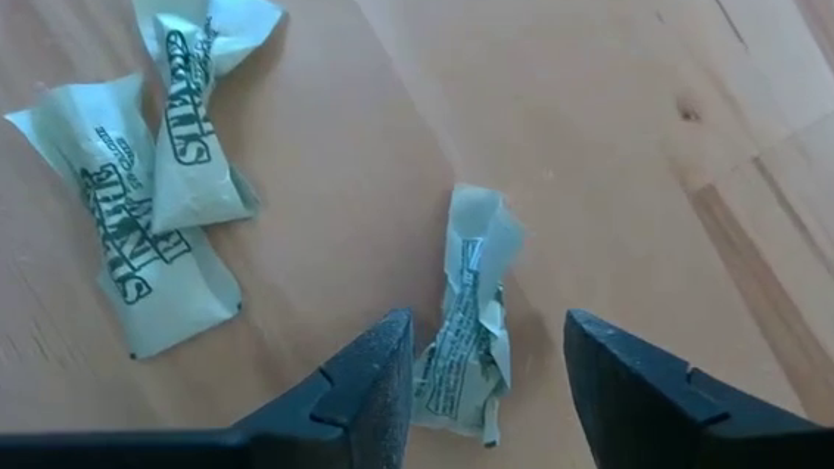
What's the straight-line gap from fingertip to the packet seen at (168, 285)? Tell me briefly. 0.075 m from the fingertips.
